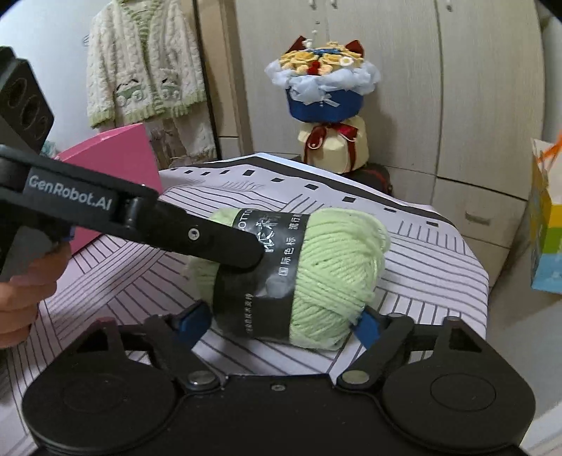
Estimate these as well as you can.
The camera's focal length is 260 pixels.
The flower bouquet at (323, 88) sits 51.0 centimetres from the camera.
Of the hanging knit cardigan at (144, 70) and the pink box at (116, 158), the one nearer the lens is the pink box.
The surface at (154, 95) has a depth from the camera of 89.3 centimetres.
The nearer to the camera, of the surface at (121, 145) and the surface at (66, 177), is the surface at (66, 177).
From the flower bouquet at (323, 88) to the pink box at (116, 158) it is 45.5 centimetres.
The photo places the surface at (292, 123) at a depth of 88.3 centimetres.
